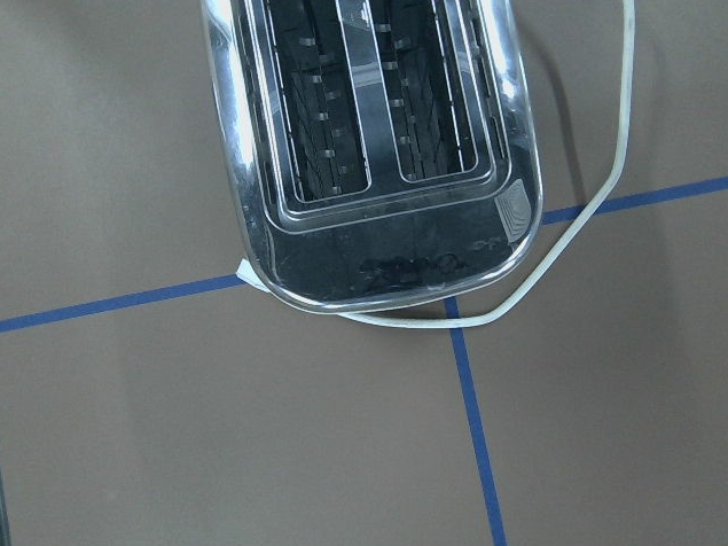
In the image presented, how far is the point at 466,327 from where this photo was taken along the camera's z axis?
432 millimetres

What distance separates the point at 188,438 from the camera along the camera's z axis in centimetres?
44.2

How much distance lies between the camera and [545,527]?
0.42 meters

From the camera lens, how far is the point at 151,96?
46.4 cm

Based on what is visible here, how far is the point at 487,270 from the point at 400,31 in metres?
0.19

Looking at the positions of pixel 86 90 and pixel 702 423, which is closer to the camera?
pixel 702 423

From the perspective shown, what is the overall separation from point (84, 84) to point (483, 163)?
15.30 inches

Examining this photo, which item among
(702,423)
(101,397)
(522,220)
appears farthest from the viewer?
(101,397)

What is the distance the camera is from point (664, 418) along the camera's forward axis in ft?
1.37

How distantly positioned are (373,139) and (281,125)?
4.6cm

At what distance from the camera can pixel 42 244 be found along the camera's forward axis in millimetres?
462

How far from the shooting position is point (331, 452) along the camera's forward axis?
43.3cm

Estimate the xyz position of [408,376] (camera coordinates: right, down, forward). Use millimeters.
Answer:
(36, 84, 433)

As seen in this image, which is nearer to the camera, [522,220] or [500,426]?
[522,220]

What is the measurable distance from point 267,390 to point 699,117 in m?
0.42

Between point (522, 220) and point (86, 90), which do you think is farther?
point (86, 90)

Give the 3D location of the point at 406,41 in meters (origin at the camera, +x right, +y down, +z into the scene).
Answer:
(0.029, -0.156, 0.359)

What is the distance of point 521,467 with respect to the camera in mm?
422

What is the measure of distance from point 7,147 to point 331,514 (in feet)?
1.39

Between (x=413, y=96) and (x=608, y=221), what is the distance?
0.20 metres

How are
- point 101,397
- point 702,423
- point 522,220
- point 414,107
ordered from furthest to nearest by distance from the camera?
point 101,397 → point 702,423 → point 414,107 → point 522,220

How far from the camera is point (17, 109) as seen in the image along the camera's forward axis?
47.2 centimetres

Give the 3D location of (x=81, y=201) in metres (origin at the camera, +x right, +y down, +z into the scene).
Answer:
(-0.245, -0.062, 0.462)
